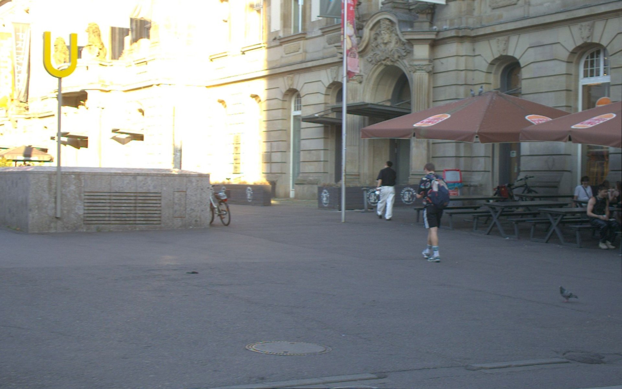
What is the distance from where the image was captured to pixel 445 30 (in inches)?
1418

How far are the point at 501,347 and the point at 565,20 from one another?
914 inches

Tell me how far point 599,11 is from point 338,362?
2345 cm

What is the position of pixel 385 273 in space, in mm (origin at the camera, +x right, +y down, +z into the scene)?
(1177, 1271, 17147)

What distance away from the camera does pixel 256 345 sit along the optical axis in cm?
1017

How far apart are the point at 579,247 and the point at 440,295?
921 centimetres

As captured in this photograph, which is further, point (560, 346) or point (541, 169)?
point (541, 169)

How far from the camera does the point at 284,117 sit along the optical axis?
48.6 m

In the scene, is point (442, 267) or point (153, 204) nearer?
point (442, 267)

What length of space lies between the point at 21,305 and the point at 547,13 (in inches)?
946

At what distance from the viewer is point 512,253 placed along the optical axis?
21.4 metres

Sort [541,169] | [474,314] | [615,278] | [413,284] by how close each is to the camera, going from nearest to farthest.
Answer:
[474,314] < [413,284] < [615,278] < [541,169]

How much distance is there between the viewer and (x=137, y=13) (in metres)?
58.0

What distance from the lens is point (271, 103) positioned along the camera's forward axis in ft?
168

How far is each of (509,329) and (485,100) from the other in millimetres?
17820

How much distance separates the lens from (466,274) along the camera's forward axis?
1739cm

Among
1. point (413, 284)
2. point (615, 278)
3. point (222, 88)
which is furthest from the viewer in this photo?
point (222, 88)

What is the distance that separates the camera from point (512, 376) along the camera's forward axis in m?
9.10

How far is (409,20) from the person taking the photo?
37.5 meters

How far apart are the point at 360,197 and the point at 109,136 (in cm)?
2674

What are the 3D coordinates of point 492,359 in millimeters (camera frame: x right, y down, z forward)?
(1629, 1490, 9824)

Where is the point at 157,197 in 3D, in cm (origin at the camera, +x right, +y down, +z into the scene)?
(-356, 17, 2612)

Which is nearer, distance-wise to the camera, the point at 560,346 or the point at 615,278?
the point at 560,346
